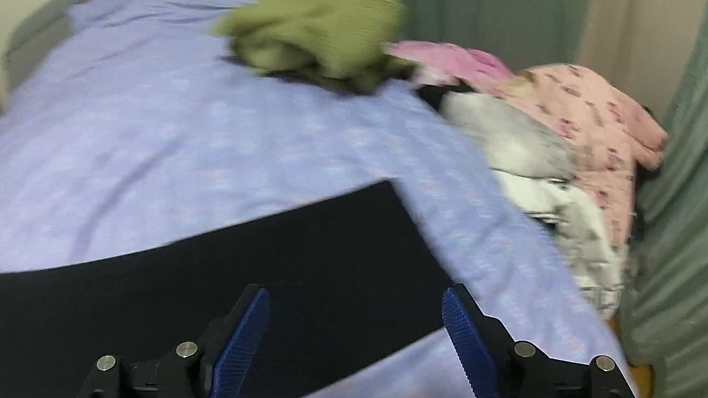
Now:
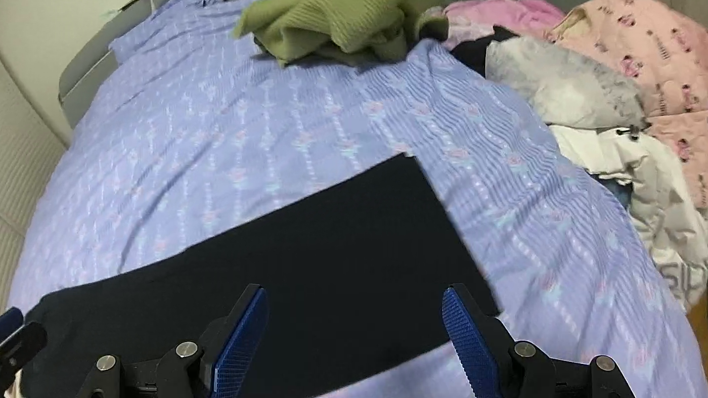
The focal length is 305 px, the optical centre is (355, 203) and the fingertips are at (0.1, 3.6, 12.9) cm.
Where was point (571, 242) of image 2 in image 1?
[516, 262]
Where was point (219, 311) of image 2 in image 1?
[211, 309]
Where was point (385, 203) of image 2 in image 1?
[372, 220]
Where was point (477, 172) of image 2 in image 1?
[444, 202]
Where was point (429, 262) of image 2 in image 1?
[410, 270]
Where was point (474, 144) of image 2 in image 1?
[441, 179]
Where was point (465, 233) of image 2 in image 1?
[435, 249]
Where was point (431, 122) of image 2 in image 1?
[406, 156]
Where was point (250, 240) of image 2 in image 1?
[239, 242]
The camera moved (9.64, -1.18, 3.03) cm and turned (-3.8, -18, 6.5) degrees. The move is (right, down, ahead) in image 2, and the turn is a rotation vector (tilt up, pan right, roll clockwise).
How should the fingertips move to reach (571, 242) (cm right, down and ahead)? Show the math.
Same point in image 1: (516, 262)
Lens distortion: too large to triangulate
Depth by eye ≈ 22.7 cm
Right of the camera ≈ 19.9 cm
Down from the camera ≈ 3.6 cm
Offset = (right, down, depth) − fingertips = (19.9, 3.6, 22.7) − (0.1, 3.6, 12.9) = (19.8, 0.0, 9.8) cm
If I closed now, would that point be between the fingertips? no
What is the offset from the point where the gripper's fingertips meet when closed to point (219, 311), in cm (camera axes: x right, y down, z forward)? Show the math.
Same point in image 1: (211, 309)
Lens distortion: significant, but it mostly cancels in the depth
Corrected for the turn = (211, 309) rotated by (3.8, 18, -6.5) degrees = (328, 288)
Disparity in x = 328 − 219 = 109 px
Pixels from centre = 328 − 355 = -27 px
Depth = (focal length × move right − pixels from centre × move ahead) ÷ disparity = (305 × 9.64 − (-27) × 3.03) ÷ 109 = (2940.2 − (-81.81)) ÷ 109 = 3022.01 ÷ 109 = 27.7 cm
Right of the camera ≈ -14.0 cm
Down from the camera ≈ 11.2 cm
Offset = (right, down, depth) − fingertips = (-14.0, 11.2, 27.7) − (0.1, 3.6, 12.9) = (-14.1, 7.6, 14.8) cm
If I closed now, would that point be between the fingertips? no
